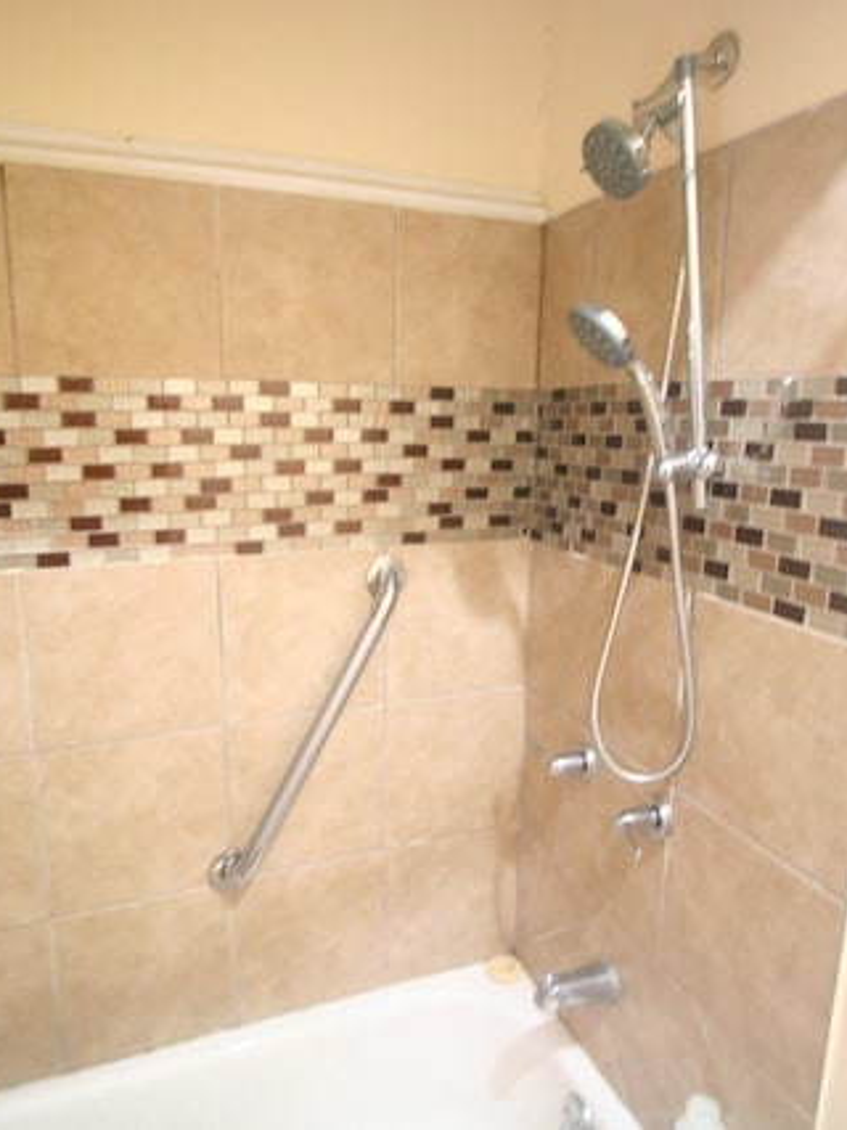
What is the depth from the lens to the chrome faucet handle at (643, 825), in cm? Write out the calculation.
Opposite edges: (622, 836), (672, 805)
True span across the view ≈ 8.2 cm
Apparent span = √((672 − 622)² + (836 − 805)²) = 59 px
Focal length ≈ 710 px
Distance = focal length × true span ÷ apparent span = 710 × 8.2 ÷ 59 = 98.7 cm
